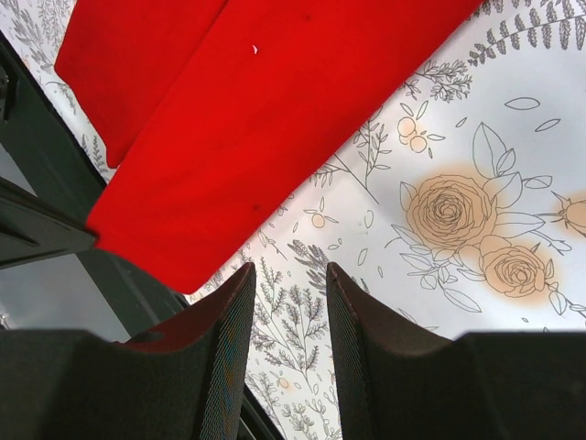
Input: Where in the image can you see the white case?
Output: Not in this picture
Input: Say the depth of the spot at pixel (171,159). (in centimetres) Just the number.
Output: 23.4
